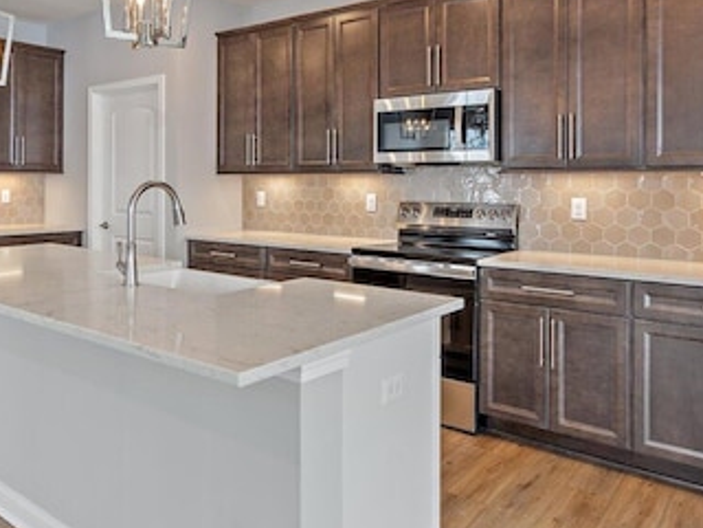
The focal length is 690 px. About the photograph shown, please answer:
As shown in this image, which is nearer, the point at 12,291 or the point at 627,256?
the point at 12,291

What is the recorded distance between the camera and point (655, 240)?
3725mm

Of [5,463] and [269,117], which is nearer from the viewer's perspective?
[5,463]

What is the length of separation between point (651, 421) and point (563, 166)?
124 cm

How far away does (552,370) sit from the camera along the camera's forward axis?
3.48m

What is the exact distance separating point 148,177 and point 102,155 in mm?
566

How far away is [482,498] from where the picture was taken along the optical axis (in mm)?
3047

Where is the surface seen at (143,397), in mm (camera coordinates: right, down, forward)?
(-637, 402, 2076)

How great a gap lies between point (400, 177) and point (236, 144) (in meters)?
1.27

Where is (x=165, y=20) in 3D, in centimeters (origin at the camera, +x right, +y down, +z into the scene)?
(-57, -75, 199)

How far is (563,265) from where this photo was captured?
136 inches

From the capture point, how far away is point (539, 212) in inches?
160

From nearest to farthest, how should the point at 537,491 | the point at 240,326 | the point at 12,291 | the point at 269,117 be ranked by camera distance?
the point at 240,326, the point at 12,291, the point at 537,491, the point at 269,117

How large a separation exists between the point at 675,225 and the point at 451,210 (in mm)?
1191

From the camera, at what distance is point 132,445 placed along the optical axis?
2.13 metres

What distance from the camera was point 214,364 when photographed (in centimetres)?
143

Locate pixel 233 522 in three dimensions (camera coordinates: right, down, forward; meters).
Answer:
(-0.32, 0.68, 1.88)

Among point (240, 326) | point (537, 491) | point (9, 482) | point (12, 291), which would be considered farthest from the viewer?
point (537, 491)

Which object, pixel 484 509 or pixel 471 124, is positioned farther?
pixel 471 124

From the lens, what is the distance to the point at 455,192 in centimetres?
434

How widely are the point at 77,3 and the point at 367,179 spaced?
106 inches

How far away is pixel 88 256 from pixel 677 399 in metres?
2.66

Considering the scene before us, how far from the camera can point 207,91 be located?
5045 mm
